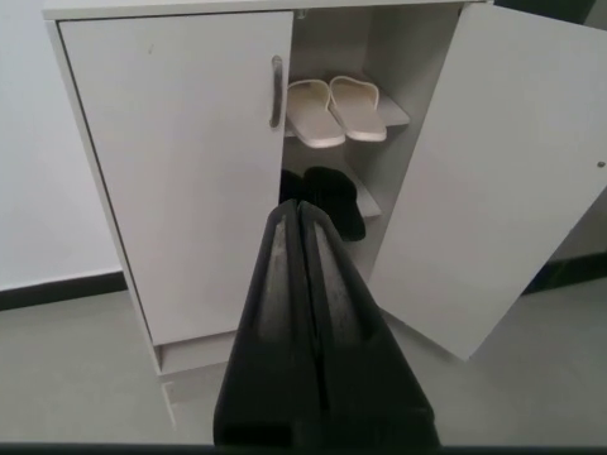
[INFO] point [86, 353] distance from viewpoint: 92.1cm
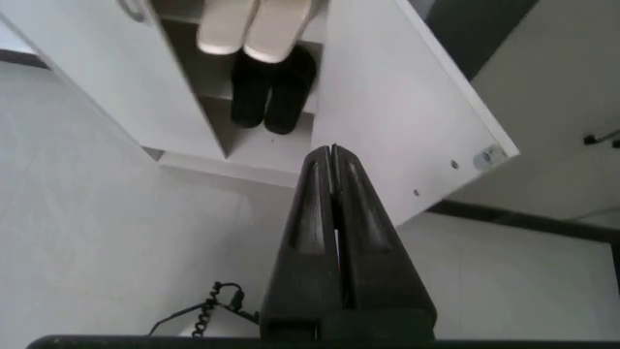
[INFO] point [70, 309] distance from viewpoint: 91.2cm
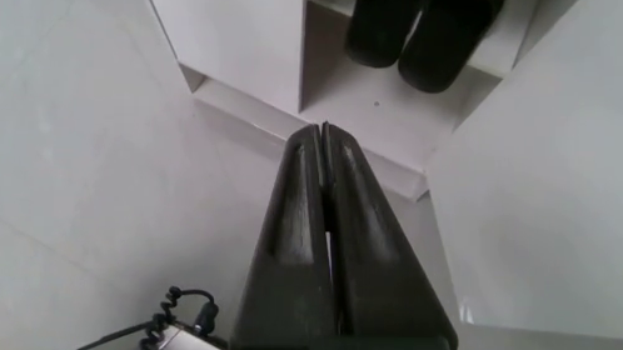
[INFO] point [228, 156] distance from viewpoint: 87.6cm
